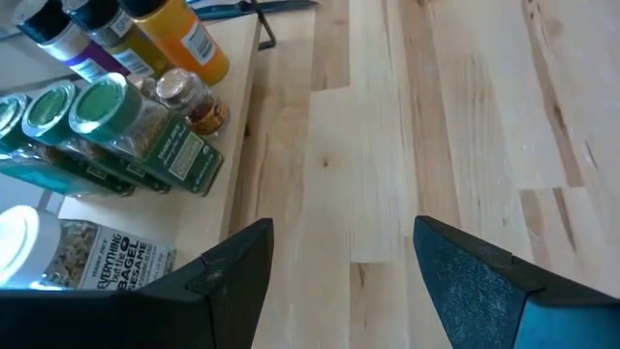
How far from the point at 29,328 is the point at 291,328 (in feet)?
0.778

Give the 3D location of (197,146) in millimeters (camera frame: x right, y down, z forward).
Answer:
(-90, -24, 245)

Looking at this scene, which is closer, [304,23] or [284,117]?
[284,117]

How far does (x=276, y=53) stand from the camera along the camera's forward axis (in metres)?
0.381

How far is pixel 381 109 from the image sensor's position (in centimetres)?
30.6

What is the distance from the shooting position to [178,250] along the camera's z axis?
0.256 meters

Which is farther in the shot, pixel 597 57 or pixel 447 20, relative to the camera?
pixel 447 20

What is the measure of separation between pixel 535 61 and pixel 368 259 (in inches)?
9.06

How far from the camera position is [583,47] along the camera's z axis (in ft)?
0.884

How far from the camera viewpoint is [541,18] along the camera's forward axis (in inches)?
11.54

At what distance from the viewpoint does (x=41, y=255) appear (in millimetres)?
161

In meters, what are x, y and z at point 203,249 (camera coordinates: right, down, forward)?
(-0.086, 0.057, 0.250)

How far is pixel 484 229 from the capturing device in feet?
0.773

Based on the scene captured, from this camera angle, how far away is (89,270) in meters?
0.184

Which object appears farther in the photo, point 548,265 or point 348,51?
point 348,51

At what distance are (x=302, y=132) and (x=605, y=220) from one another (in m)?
0.250

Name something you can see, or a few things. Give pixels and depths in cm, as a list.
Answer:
- green-lidded jars (97, 120): 18.3 cm
- orange-filled bottle (180, 39): 27.5 cm

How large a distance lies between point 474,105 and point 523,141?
5.1 centimetres
